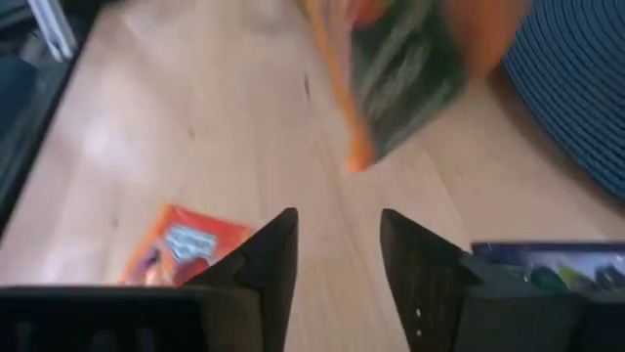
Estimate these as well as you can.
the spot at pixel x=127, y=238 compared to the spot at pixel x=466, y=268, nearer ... the spot at pixel x=466, y=268
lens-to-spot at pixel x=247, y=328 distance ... 0.049 meters
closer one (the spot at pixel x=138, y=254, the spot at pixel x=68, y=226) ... the spot at pixel x=138, y=254
